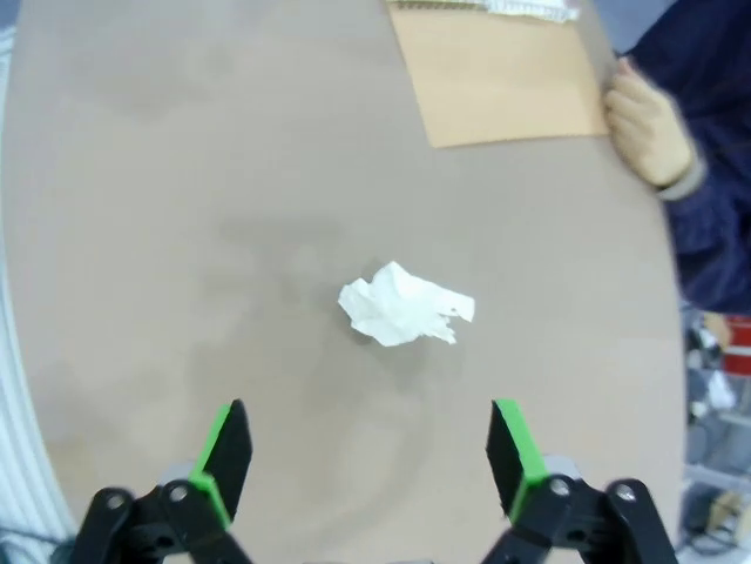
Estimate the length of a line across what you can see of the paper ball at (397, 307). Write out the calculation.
Physical size ≈ 7.6 cm
Edge pixels: (348, 284), (453, 334)
Size in the image = √((453 − 348)² + (334 − 284)²) = 116 px
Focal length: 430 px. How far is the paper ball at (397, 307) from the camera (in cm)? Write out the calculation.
Depth = focal length × physical size ÷ size in the image = 430 × 7.6 ÷ 116 = 28.2 cm
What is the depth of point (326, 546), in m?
0.285
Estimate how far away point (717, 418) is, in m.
1.641
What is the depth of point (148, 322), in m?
0.261
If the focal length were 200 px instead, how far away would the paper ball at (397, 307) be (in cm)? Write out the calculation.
Depth = focal length × physical size ÷ size in the image = 200 × 7.6 ÷ 116 = 13.1 cm
